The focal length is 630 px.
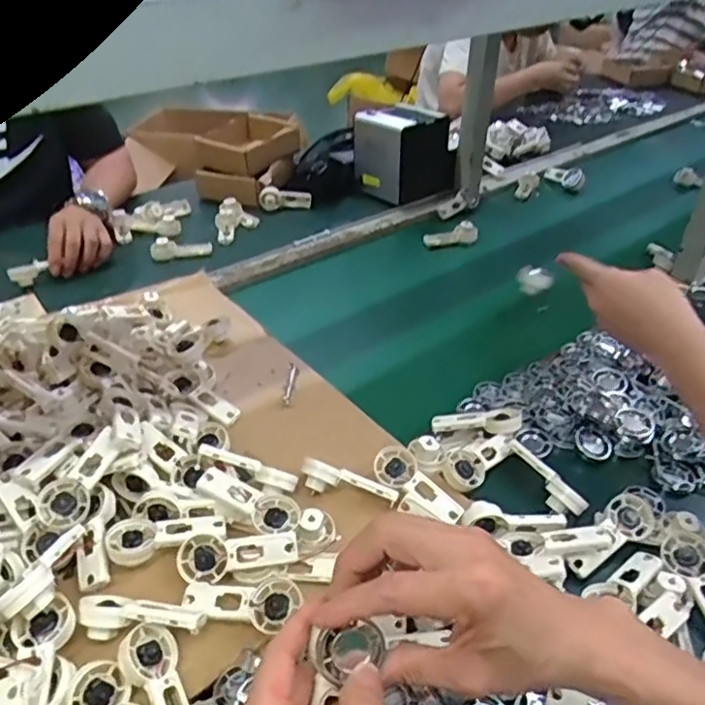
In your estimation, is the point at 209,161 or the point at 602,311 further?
the point at 209,161

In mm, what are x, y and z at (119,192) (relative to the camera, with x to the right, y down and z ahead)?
(-452, -311, 1219)

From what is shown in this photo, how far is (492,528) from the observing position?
56.4 cm

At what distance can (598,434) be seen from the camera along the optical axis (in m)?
0.67

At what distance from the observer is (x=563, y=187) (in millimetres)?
1244

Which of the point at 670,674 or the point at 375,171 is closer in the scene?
the point at 670,674

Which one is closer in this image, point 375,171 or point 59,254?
point 59,254

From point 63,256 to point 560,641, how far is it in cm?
84.8

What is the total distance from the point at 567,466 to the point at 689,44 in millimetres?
1313

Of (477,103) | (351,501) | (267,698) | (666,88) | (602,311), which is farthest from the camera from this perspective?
(666,88)

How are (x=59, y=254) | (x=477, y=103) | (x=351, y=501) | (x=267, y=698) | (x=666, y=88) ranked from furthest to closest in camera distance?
1. (x=666, y=88)
2. (x=477, y=103)
3. (x=59, y=254)
4. (x=351, y=501)
5. (x=267, y=698)

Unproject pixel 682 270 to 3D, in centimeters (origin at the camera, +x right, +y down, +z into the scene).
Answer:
(52.3, -13.0, 99.6)

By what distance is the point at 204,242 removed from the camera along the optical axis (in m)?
1.01

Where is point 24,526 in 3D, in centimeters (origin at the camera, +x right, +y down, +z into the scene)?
(-26.9, 14.2, 51.5)

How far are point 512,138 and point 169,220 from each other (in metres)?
0.74

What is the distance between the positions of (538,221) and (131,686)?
3.474 feet

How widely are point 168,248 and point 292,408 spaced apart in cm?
43.6

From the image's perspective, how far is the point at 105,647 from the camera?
18.27 inches

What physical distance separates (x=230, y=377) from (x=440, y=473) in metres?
0.27

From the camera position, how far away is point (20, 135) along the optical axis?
3.641ft

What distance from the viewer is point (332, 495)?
0.58 m

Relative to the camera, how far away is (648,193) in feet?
3.96

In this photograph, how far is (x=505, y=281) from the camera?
1.12m
